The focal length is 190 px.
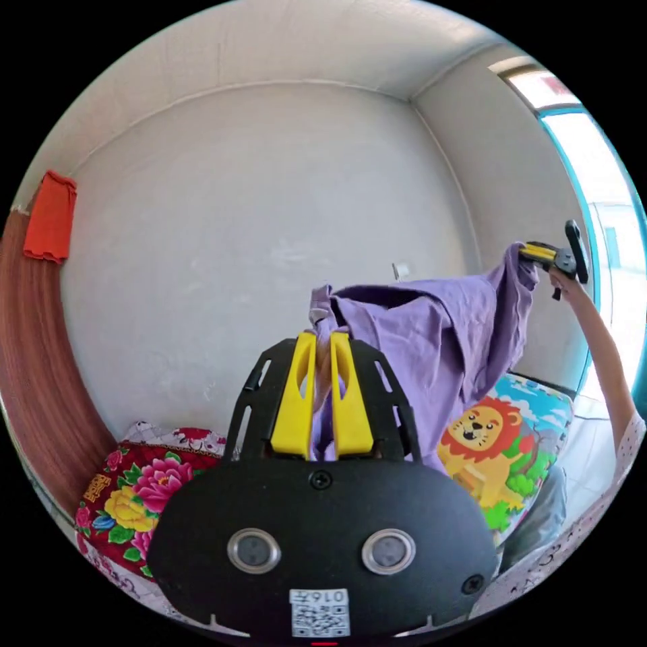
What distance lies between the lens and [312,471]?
0.158ft

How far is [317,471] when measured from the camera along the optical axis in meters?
0.05

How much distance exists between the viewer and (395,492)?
4.1cm

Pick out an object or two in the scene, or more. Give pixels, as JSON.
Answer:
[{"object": "purple long sleeve", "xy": [431, 336]}, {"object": "wood-grain panel", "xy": [40, 377]}]

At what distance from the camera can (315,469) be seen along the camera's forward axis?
49 mm

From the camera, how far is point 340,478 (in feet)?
0.15

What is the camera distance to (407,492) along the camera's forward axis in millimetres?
40
